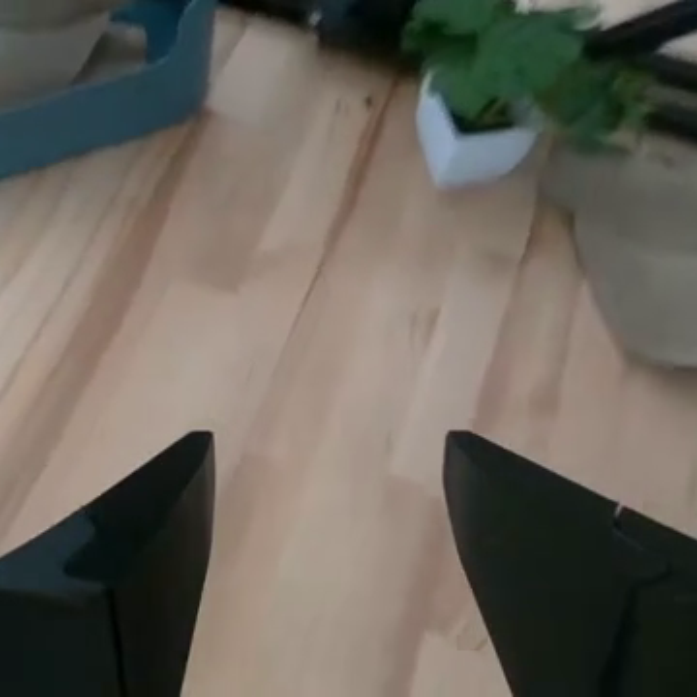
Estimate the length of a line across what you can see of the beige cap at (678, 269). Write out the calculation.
True span ~ 13.9 cm
Endpoints: (674, 163), (682, 364)
Apparent span = sqrt((682 - 674)**2 + (364 - 163)**2) = 201 px
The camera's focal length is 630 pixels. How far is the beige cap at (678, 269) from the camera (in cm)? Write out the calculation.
Depth = focal length * true span / apparent span = 630 * 13.9 / 201 = 43.6 cm
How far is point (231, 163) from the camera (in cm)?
49.6
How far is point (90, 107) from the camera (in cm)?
44.5
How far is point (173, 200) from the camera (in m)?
0.480
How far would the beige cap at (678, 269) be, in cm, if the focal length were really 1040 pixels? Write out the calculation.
Depth = focal length * true span / apparent span = 1040 * 13.9 / 201 = 71.9 cm
